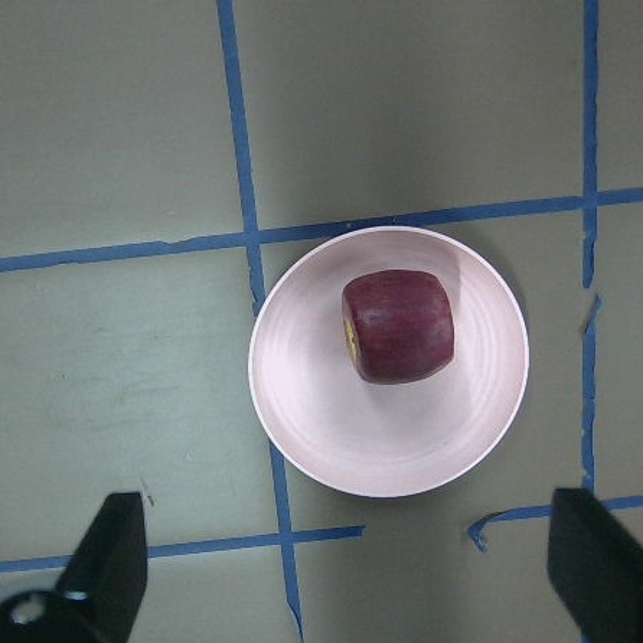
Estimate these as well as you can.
### The apple located at x=398, y=327: nearer than 20 in to the end effector's fingertips? Return JSON.
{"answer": true}

